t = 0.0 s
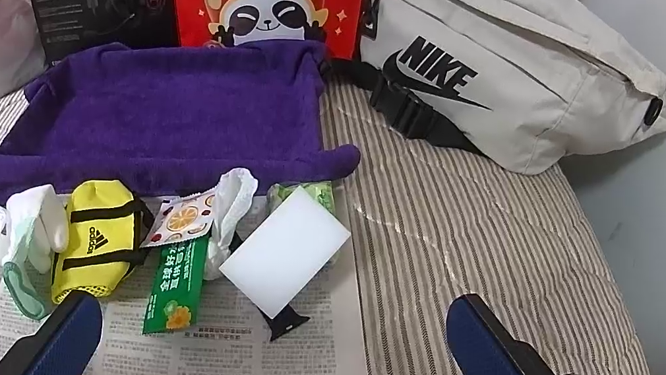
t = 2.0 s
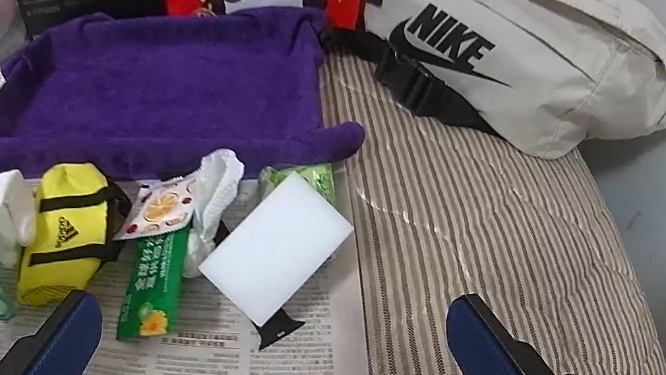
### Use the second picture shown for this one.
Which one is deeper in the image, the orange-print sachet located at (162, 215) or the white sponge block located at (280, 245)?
the orange-print sachet

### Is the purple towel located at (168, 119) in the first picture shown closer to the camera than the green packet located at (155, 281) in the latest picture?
nope

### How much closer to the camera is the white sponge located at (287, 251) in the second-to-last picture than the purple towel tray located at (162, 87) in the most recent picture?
12.7 cm

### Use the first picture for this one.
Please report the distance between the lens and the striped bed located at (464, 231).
34.2 cm

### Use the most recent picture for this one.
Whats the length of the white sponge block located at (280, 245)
8.0 cm

